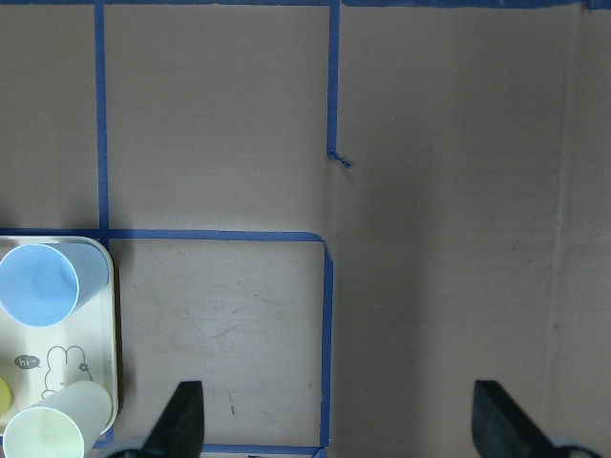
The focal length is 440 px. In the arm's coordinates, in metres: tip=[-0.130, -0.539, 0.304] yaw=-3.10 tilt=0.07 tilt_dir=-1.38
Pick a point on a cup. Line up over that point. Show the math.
Cup: at (48, 279)
Going straight down, the gripper lands at: (325, 271)
Error right in the picture ≈ -0.287 m
Error up in the picture ≈ 0.001 m
Picture right, in the arm's axes = (cos(yaw), sin(yaw)) = (cos(-3.10), sin(-3.10)) = (-0.999, -0.042)
Picture up, in the arm's axes = (-sin(yaw), cos(yaw)) = (0.042, -0.999)
Move = error right × picture right + error up × picture up = -0.287 × (-0.999, -0.042) + 0.001 × (0.042, -0.999) = (0.287, 0.011) m
Target = tip + move = (-0.130, -0.539) + (0.287, 0.011) = (0.157, -0.528) m
Length of the move = √(0.287² + 0.011²) = 0.287 m
Lined up before moving (within 0.02 m)? 0.287 ≥ 0.02, so no
